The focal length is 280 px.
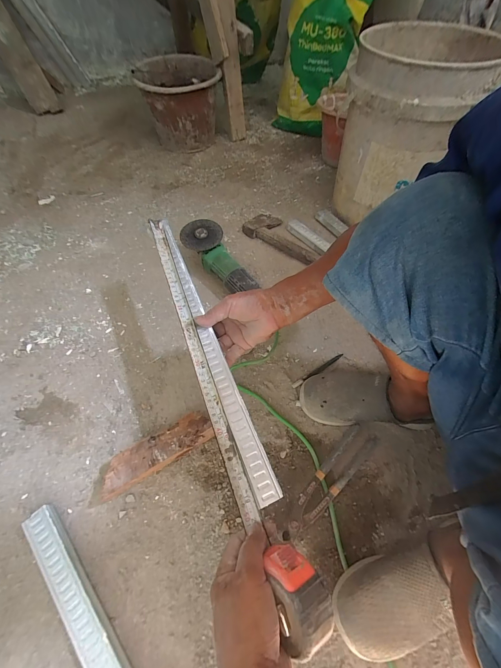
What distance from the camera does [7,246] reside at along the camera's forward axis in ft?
2.389

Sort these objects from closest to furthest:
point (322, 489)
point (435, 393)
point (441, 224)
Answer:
1. point (441, 224)
2. point (435, 393)
3. point (322, 489)

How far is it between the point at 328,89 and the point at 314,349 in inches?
37.05

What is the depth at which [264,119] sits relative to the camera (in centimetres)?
118.8

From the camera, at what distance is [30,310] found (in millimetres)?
637

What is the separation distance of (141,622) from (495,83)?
1.044 m

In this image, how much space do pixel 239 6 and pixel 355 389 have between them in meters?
1.168

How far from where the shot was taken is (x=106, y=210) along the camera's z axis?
2.730ft

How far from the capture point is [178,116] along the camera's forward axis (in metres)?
0.917

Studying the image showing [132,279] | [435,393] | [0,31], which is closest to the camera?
[435,393]

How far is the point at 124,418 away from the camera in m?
0.510

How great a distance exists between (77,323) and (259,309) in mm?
441

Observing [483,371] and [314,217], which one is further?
[314,217]

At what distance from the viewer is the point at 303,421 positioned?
52.0 cm

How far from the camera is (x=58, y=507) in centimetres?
43.6

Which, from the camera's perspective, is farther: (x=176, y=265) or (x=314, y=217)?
(x=314, y=217)

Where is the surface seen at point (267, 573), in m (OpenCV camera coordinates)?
(0.017, 0.227, 0.265)

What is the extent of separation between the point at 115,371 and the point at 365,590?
526 millimetres

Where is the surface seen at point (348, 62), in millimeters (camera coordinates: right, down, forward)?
(314, -864, 911)

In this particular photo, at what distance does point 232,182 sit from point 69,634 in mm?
1051

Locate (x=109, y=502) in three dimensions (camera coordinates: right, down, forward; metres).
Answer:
(-0.213, 0.259, 0.438)

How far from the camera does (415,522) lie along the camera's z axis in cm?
43.7

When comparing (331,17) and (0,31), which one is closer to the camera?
(331,17)
